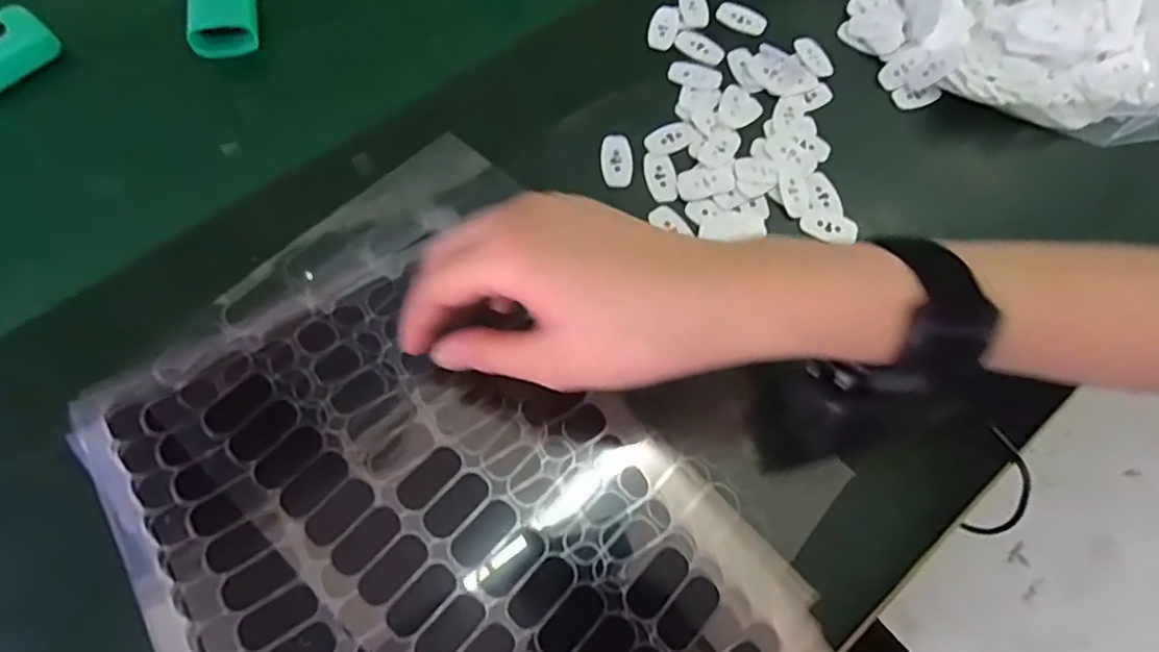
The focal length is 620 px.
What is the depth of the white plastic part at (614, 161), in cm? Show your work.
Edges: (616, 134), (616, 188)
Actual size ≈ 3.0 cm
Size in pixels = 188 − 134 = 54 px
Distance = focal length × actual size ÷ size in pixels = 620 × 3.0 ÷ 54 = 34.4 cm
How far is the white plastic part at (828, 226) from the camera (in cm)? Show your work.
Edges: (799, 220), (858, 232)
Actual size ≈ 3.3 cm
Size in pixels = √((858 − 799)² + (232 − 220)²) = 60 px
Distance = focal length × actual size ÷ size in pixels = 620 × 3.3 ÷ 60 = 34.1 cm
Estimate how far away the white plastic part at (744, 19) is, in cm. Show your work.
Edges: (716, 10), (765, 29)
Actual size ≈ 3.3 cm
Size in pixels = √((765 − 716)² + (29 − 10)²) = 53 px
Distance = focal length × actual size ÷ size in pixels = 620 × 3.3 ÷ 53 = 38.6 cm
